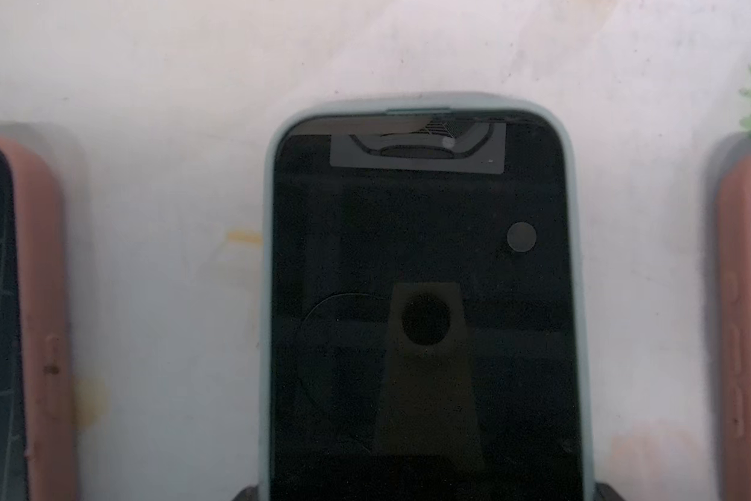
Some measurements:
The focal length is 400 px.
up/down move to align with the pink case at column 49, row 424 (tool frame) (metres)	0.017 up
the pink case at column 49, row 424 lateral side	left
